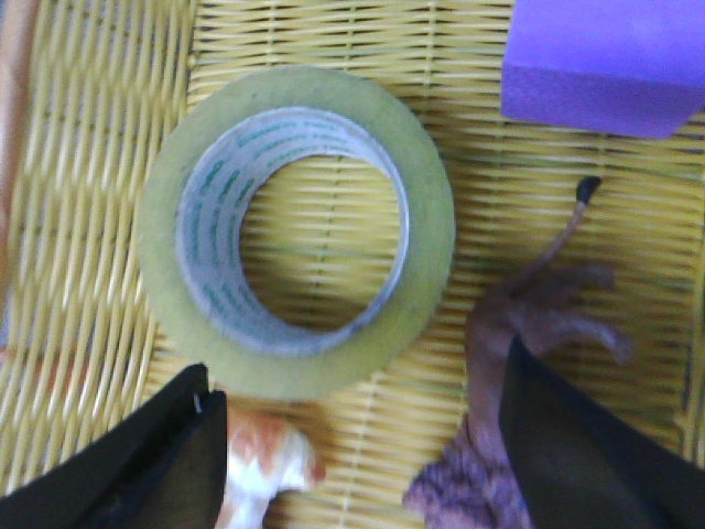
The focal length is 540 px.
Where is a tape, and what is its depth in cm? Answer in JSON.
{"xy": [284, 115], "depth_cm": 18.9}
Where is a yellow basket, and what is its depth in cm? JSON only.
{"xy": [121, 66], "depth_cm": 23.0}
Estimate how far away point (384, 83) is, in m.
0.237
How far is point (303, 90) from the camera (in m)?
0.188
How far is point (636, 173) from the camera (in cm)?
21.1
